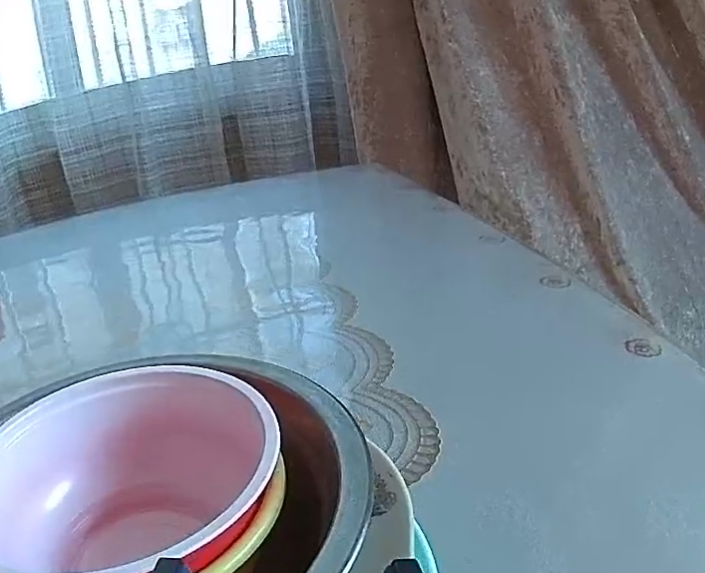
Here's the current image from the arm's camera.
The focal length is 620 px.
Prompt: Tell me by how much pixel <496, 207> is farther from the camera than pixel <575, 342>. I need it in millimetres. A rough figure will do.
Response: 623 millimeters

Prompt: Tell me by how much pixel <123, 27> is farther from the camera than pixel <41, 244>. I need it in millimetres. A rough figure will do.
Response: 344 millimeters

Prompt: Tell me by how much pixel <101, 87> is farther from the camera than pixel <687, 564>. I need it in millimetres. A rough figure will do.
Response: 882 millimeters

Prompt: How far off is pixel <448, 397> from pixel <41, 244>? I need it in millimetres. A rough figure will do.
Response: 661 millimeters

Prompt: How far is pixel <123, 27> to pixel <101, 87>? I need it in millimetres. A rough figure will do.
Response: 146 millimeters

